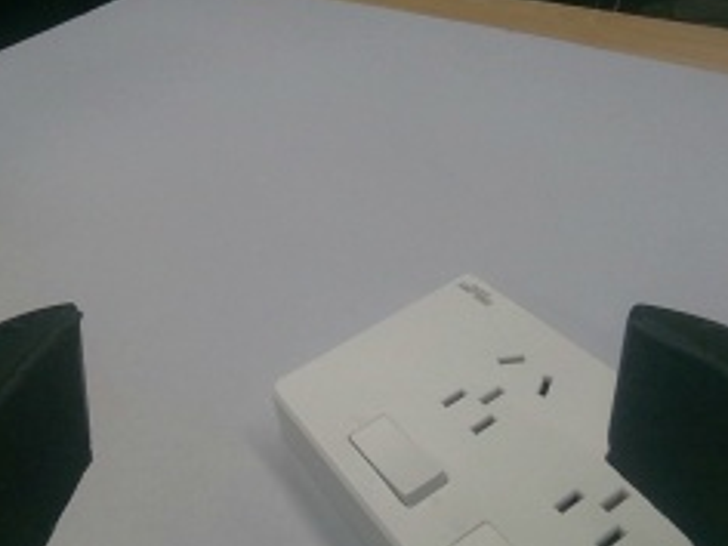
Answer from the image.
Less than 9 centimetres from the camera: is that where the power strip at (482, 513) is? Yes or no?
No
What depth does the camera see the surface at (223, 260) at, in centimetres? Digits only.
30.3
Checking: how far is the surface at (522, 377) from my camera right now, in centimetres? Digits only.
21.6
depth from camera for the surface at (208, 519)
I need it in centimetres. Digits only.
20.4
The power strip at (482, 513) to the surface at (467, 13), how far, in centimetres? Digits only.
47.1
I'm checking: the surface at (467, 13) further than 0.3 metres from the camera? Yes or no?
Yes
